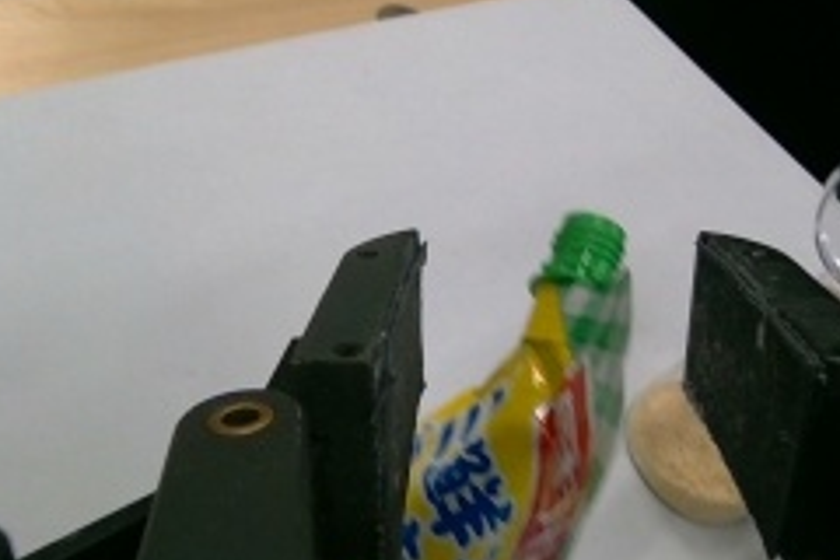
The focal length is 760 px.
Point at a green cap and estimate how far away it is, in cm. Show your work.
Location: (589, 246)
Edge pixels: (556, 245), (620, 261)
Apparent span = √((620 − 556)² + (261 − 245)²) = 66 px
True span ≈ 1.5 cm
Depth = focal length × true span ÷ apparent span = 760 × 1.5 ÷ 66 = 17.3 cm
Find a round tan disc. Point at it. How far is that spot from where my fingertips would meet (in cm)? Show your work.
Where the fingertips would meet: at (550, 297), depth ≈ 11.2 cm
Round tan disc: at (670, 446), depth ≈ 37.3 cm
Ahead = object depth − fingertip depth = 37.3 − 11.2 = 26.1 cm
Right of the fingertips ≈ 8.2 cm
Down from the fingertips ≈ 7.8 cm
Distance = √(ahead² + right² + down²) = √(26.1² + 8.2² + 7.8²) = 28.4 cm
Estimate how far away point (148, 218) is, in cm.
34.0
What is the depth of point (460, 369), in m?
0.37
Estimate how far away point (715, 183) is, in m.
0.56
